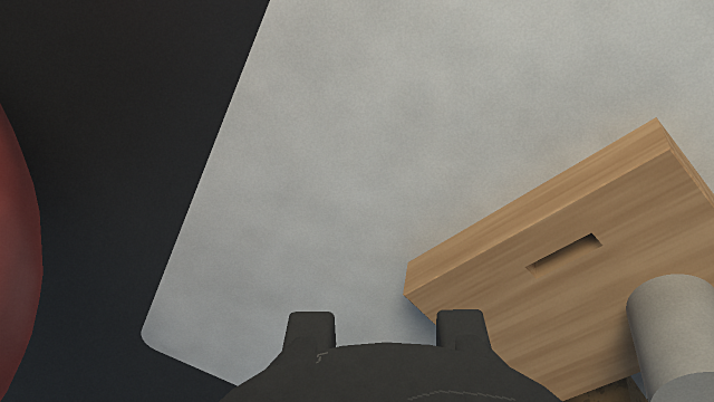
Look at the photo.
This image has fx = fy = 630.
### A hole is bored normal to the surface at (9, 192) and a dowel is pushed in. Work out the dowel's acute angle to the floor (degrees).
21

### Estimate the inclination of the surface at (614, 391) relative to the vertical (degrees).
0

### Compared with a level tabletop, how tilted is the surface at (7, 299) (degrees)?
85

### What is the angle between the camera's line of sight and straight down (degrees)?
37

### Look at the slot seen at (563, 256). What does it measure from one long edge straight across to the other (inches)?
0.3

